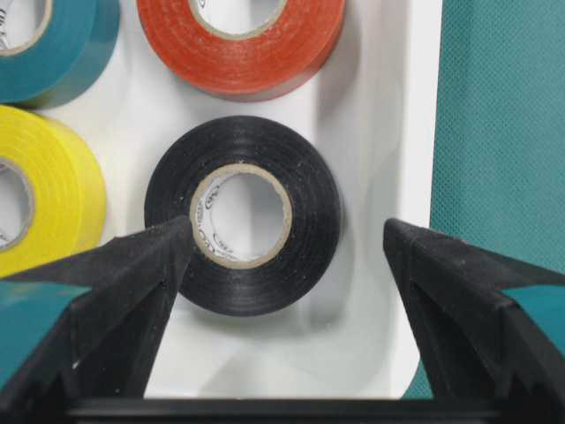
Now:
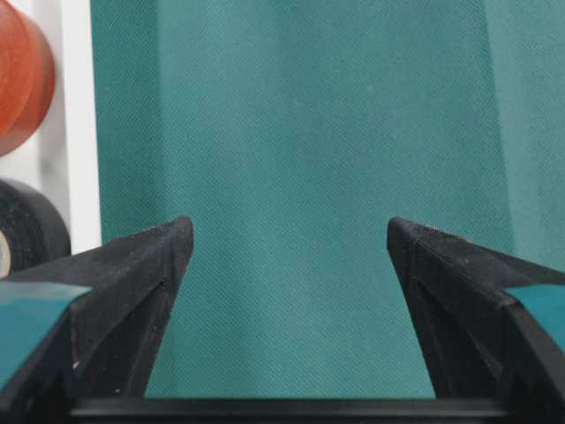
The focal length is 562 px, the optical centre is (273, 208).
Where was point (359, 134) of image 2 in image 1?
out of view
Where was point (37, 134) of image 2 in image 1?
[317, 77]
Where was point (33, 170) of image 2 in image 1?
[309, 117]
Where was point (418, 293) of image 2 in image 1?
on the gripper
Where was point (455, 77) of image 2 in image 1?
out of view
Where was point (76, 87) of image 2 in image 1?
[423, 27]
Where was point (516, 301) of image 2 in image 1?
on the gripper
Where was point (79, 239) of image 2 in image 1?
[409, 210]
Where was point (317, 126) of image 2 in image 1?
out of view
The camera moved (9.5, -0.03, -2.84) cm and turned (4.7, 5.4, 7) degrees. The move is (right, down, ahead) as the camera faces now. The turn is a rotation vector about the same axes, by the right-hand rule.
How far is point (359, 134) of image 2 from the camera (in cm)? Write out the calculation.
Match in image 1: out of view, so can't triangulate
Estimated depth: about 23.7 cm
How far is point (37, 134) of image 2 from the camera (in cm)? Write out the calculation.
Match in image 1: (317, 77)
Lens distortion: small
With the camera's turn undone = (317, 77) rotated by (-4.7, -5.4, -7) degrees = (251, 124)
Parallax in x = 251 - 37 = 214 px
Pixels from centre = 251 - 273 = -22 px
Depth = (focal length * move right - pixels from centre * move ahead) / parallax = (562 * 9.5 - (-22) * (-2.84)) / 214 = (5339 - 62.48) / 214 = 5276.52 / 214 = 24.7 cm
